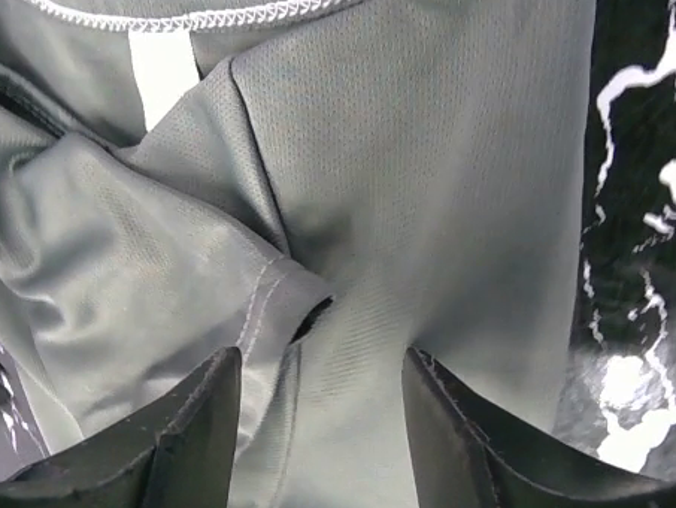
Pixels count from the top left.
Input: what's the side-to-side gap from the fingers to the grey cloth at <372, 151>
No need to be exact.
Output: Right by 13 mm
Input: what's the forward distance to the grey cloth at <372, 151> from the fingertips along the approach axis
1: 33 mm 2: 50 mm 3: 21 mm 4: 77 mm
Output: 1
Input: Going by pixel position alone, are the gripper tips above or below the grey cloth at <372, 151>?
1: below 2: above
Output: 1
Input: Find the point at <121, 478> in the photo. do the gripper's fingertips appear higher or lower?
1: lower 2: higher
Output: 2
